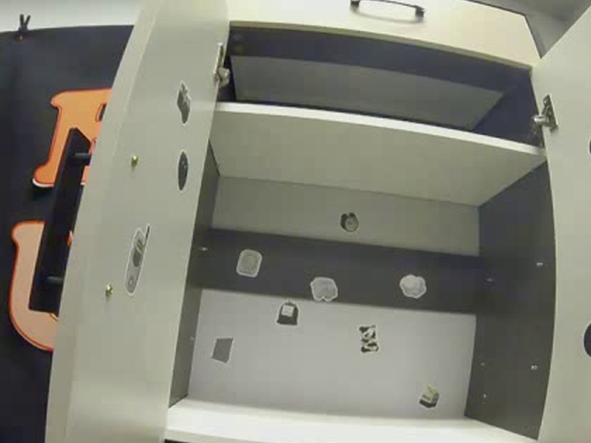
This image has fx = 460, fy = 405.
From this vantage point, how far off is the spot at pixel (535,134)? about 0.568 m
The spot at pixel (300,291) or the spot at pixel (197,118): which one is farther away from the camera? the spot at pixel (300,291)
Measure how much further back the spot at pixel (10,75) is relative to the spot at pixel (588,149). about 0.581 m
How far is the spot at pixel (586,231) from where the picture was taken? about 0.436 m
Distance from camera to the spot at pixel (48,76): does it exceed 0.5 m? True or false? true
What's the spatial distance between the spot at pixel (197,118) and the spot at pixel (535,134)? about 0.458 m
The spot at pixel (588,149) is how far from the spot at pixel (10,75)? about 1.313 m
